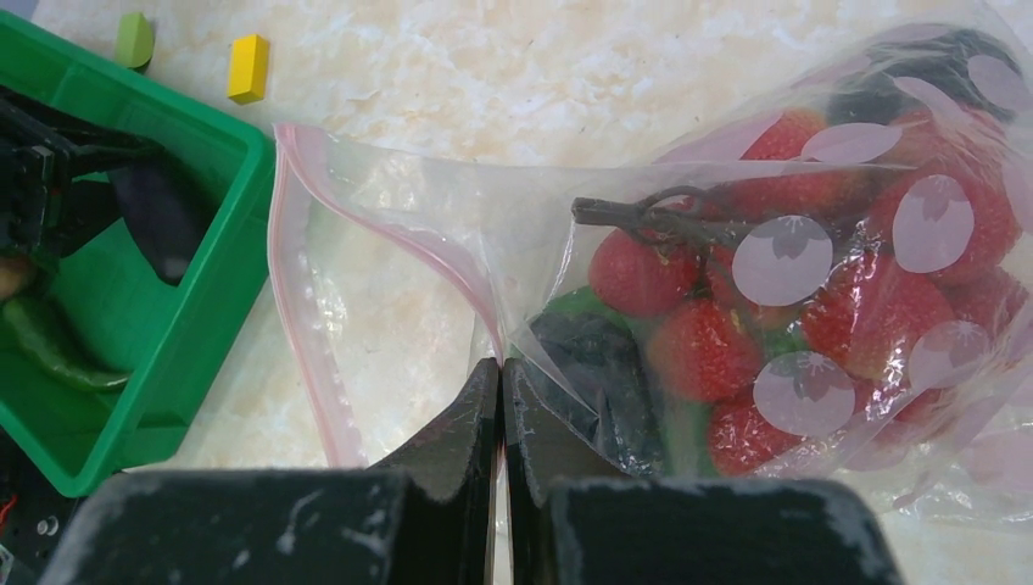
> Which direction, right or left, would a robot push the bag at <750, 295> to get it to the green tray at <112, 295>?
left
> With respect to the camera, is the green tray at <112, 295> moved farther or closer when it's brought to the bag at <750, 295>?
closer
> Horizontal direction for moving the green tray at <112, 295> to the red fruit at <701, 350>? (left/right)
right
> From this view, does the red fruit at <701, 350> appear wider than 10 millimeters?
yes
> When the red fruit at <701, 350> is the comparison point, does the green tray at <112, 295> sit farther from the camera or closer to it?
farther
